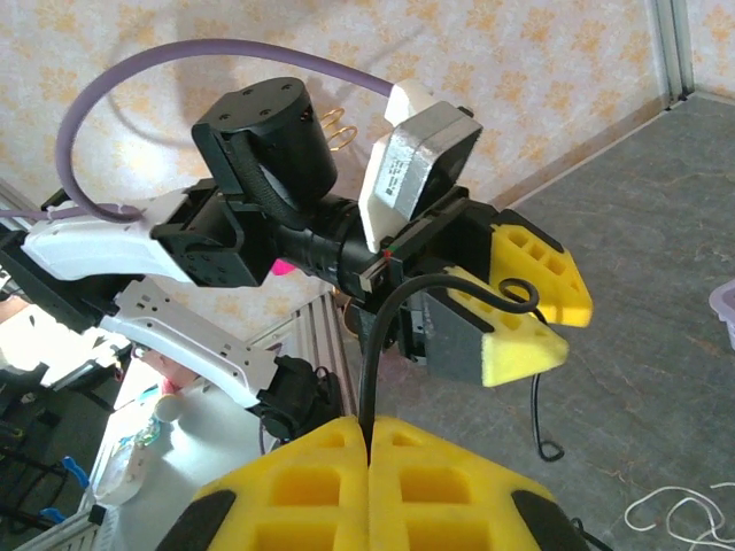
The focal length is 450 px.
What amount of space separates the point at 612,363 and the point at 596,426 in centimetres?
7.7

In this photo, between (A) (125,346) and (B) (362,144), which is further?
(A) (125,346)

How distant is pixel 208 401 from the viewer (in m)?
0.853

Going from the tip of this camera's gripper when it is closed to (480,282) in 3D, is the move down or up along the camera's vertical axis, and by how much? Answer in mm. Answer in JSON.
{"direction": "up", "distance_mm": 30}

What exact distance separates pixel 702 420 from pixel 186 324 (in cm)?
53.2

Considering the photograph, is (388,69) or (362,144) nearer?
(388,69)

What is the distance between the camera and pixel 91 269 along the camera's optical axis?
40.5 centimetres

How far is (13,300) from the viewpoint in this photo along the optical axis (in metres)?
1.091

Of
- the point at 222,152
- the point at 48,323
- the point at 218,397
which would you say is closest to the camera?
the point at 222,152

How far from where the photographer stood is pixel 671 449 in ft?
1.345

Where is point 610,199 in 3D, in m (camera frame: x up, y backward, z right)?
(0.108, -0.663, 0.354)

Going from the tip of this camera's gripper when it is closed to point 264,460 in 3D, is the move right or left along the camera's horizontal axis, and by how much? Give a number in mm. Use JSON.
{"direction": "left", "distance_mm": 18}

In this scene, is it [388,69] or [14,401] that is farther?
[14,401]

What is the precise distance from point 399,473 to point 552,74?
0.811 meters

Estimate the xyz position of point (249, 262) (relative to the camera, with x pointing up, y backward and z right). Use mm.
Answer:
(6, -299, -82)

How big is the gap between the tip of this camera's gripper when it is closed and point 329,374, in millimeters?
625

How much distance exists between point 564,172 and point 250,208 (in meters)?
0.648

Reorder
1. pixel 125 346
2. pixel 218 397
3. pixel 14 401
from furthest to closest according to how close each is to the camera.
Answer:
1. pixel 14 401
2. pixel 125 346
3. pixel 218 397

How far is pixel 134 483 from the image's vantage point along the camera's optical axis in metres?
0.760

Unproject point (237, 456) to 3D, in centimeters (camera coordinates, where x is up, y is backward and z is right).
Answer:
(-29.2, -70.7, -21.4)

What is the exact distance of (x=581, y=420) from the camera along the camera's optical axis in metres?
0.469

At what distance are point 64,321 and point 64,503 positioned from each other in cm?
247.6

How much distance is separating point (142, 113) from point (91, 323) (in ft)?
1.158

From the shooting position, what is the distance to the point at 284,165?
242 mm

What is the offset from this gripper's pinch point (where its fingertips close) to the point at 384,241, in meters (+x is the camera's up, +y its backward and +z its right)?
(0.051, -0.147, 0.006)

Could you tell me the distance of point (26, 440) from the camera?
2875 millimetres

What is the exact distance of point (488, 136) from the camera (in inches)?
30.50
